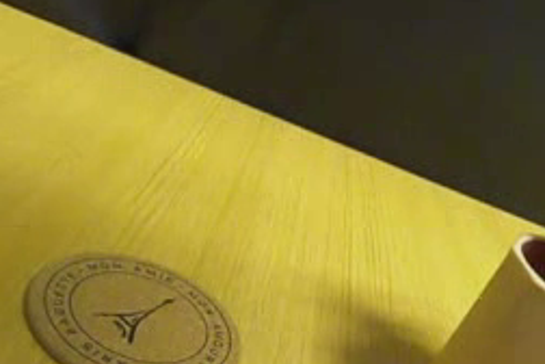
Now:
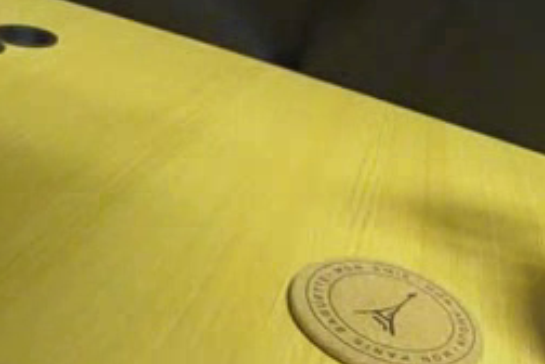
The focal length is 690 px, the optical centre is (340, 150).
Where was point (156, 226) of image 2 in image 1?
out of view
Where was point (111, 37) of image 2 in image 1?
out of view
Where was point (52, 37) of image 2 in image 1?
out of view
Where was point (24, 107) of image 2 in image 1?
out of view
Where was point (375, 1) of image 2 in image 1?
out of view
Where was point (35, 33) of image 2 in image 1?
out of view
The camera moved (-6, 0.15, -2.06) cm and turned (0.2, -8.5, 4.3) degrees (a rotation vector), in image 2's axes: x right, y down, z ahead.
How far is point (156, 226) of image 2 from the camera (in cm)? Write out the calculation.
Match in image 1: out of view, so can't triangulate
Depth by eye ≈ 31.3 cm
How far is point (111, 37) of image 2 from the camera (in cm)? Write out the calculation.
Match in image 1: out of view, so can't triangulate
Depth by eye ≈ 54.4 cm
